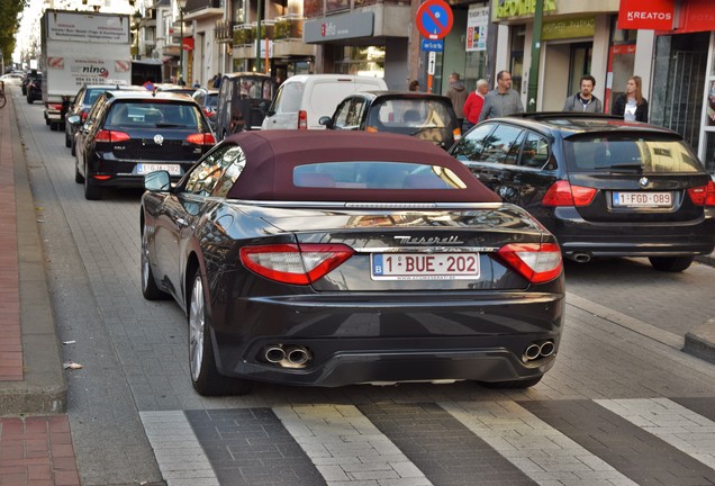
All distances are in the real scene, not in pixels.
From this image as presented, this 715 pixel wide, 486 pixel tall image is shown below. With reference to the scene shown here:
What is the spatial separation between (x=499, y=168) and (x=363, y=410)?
578 centimetres

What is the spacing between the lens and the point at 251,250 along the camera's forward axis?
5.38 metres

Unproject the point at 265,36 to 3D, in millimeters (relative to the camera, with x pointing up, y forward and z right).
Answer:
(10149, 55812, -4508)

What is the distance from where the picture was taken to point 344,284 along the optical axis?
5246mm

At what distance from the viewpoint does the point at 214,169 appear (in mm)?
6973

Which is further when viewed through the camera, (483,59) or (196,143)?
(483,59)

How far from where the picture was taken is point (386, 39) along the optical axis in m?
39.8

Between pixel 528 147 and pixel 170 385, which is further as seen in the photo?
pixel 528 147

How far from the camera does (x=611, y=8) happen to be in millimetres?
22344

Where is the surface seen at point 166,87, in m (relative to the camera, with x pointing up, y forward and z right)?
(4.11, 29.97, -5.03)

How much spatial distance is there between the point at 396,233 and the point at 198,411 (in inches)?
55.6

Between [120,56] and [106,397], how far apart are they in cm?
3298

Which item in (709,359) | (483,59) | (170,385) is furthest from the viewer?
(483,59)

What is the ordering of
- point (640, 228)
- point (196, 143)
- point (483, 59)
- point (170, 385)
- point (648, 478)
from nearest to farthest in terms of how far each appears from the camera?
point (648, 478) → point (170, 385) → point (640, 228) → point (196, 143) → point (483, 59)

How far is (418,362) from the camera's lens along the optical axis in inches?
209

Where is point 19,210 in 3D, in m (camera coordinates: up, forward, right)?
(0.38, 13.50, -4.02)

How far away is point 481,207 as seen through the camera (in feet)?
19.5

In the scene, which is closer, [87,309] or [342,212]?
[342,212]

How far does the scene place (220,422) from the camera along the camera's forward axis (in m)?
5.57

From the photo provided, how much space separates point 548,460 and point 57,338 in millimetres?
3263

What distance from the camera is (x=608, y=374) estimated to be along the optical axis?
273 inches

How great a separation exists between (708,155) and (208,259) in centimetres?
1575

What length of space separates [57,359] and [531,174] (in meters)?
5.64
